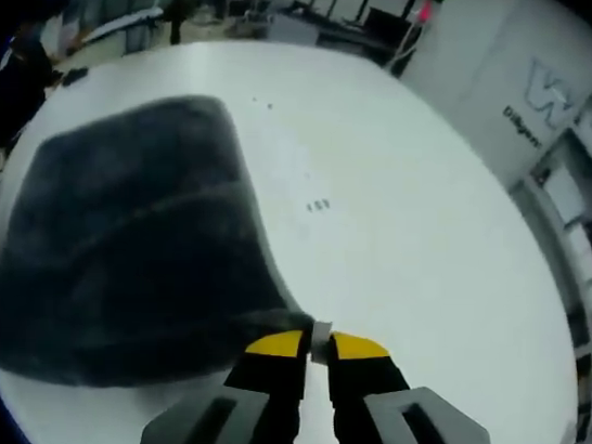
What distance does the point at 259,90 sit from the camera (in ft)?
1.185

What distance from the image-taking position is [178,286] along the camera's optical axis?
0.147 m

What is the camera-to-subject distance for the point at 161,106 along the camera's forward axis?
0.257 metres

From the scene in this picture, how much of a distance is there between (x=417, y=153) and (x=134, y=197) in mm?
435

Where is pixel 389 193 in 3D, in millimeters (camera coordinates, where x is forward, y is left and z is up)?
(279, -121, 38)

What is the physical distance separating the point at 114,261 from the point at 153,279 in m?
0.042

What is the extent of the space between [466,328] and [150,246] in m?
0.336

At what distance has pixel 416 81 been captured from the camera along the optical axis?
6.726 ft

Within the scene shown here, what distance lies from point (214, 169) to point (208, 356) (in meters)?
0.173

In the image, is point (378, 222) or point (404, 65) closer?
point (378, 222)

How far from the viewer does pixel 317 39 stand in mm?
1680

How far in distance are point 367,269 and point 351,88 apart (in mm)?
461

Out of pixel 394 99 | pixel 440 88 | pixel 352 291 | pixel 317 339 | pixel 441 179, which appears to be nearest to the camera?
pixel 317 339

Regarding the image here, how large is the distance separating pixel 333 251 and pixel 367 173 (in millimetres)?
134

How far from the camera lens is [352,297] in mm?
190

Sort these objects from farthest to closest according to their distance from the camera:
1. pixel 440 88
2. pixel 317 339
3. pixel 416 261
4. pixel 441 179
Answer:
1. pixel 440 88
2. pixel 441 179
3. pixel 416 261
4. pixel 317 339

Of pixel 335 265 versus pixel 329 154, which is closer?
pixel 335 265

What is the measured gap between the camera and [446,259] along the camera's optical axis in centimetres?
24.0

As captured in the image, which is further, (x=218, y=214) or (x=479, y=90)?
(x=479, y=90)

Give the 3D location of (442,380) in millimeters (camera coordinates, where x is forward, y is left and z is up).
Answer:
(153, -145, -160)

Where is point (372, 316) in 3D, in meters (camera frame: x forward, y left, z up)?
(0.183, -0.067, -0.084)

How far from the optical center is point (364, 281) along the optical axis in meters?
0.201

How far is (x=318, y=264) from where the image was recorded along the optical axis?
0.657 feet
